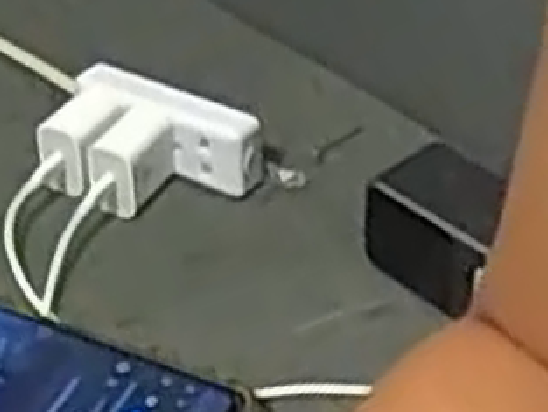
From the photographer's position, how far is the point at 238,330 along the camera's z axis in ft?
2.195

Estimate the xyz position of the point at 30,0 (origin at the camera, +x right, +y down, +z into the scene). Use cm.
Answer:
(-16.7, -14.1, 94.1)

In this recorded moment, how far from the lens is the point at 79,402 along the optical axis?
610 millimetres

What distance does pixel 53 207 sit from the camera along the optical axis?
29.59 inches

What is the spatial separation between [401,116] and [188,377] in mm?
245

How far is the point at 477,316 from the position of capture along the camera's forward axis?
14.63 inches

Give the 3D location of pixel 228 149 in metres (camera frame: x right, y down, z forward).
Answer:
(-0.024, -0.030, 0.738)

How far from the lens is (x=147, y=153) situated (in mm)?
743

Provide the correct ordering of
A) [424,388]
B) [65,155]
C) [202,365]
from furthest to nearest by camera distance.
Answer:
1. [65,155]
2. [202,365]
3. [424,388]

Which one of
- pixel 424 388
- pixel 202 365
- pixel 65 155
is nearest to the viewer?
pixel 424 388

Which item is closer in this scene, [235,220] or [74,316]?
[74,316]

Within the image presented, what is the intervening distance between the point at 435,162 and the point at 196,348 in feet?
0.468

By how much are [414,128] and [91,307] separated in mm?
228

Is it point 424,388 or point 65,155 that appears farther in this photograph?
point 65,155

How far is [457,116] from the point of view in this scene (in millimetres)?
809

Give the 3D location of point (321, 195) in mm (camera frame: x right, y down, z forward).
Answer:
(25, -6, 759)

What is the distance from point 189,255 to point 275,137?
103 millimetres

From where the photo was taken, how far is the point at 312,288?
27.41 inches

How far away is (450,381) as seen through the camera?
35.4cm

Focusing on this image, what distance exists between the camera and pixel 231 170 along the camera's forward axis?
74.5cm

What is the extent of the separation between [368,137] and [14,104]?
0.213 metres

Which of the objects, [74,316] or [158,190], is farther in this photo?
[158,190]

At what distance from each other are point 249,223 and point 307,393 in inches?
5.17
